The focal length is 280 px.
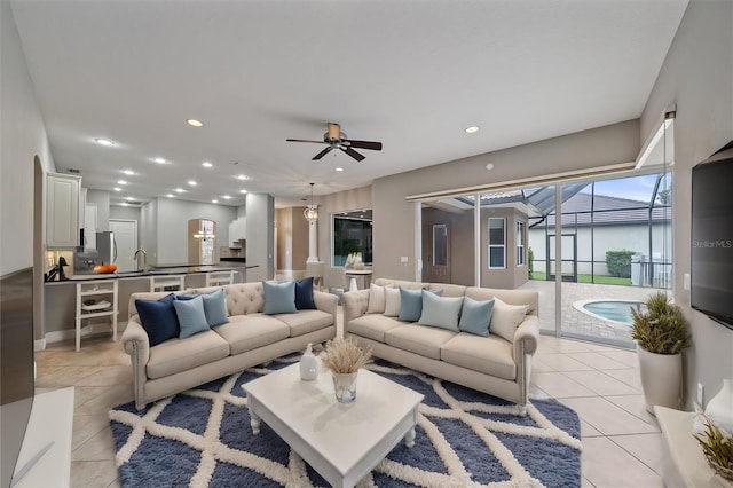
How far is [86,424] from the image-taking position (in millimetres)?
2105

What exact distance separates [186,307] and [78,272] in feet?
14.6

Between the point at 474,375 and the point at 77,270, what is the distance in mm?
7149

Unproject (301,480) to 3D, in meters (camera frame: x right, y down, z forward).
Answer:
(-0.37, 1.34, 1.59)

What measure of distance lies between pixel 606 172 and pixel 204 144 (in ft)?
17.4

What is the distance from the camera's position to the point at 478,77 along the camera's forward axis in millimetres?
2420

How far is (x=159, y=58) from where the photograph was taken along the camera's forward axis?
2.16 m

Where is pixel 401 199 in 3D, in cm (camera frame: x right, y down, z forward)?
(70, -89, 564)

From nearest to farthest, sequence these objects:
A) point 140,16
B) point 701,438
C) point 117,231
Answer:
point 701,438 → point 140,16 → point 117,231

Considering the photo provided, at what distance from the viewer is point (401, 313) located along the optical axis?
10.8 feet

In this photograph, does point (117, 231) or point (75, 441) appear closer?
point (75, 441)

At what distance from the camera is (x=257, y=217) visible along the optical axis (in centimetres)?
745

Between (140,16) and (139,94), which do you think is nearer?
(140,16)

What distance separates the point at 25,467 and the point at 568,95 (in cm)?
437

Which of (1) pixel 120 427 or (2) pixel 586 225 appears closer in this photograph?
(1) pixel 120 427

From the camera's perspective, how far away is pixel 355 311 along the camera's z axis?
352 cm

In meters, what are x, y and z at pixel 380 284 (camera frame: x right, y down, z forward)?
(0.20, 0.58, 3.99)

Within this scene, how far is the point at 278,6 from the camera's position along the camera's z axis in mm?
1704

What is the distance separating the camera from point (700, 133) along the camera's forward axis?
1686 millimetres

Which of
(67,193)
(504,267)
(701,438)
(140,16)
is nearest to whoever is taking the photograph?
(701,438)

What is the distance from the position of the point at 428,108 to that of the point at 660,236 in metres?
2.64

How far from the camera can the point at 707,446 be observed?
1091 millimetres

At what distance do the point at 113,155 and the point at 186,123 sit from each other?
2105mm
